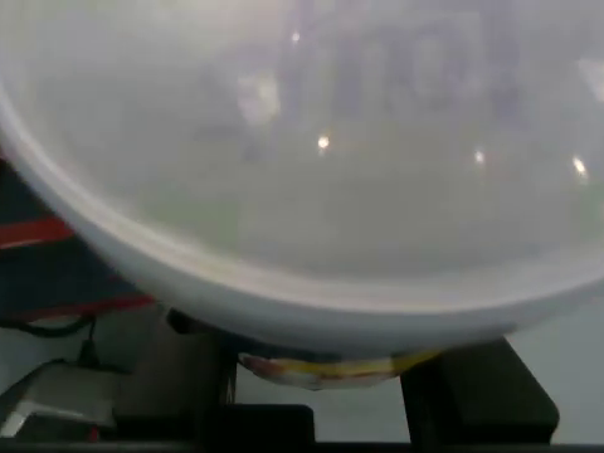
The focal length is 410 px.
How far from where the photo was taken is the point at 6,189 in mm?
582

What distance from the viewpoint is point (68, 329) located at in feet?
3.251

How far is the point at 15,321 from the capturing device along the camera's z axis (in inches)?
37.08

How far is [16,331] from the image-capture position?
977mm

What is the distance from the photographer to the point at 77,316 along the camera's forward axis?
3.208 feet

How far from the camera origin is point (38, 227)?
57.7 cm

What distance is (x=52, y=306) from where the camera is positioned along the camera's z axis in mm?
916

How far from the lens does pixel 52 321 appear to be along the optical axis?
0.989 meters
